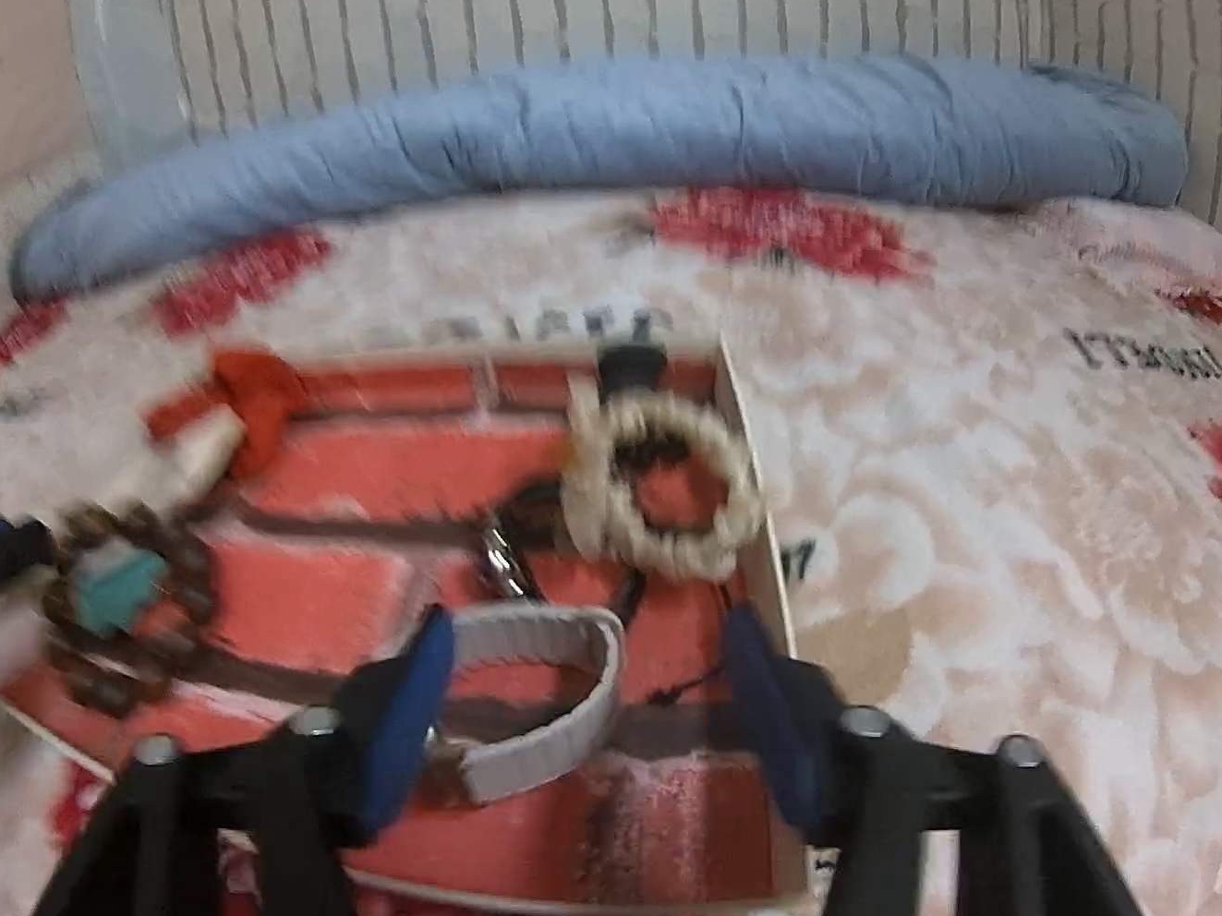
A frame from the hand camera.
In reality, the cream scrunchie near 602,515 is six centimetres wide.
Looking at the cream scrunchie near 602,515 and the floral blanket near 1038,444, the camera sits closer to the cream scrunchie.
